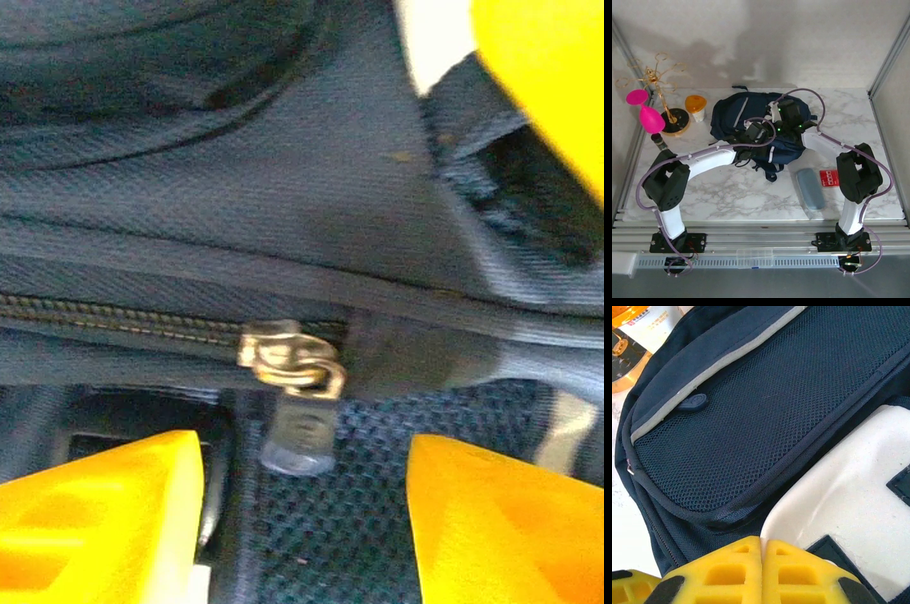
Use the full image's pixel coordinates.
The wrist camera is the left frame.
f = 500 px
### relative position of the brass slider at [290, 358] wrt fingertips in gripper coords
left 0.3cm, up 1.8cm and forward 0.8cm

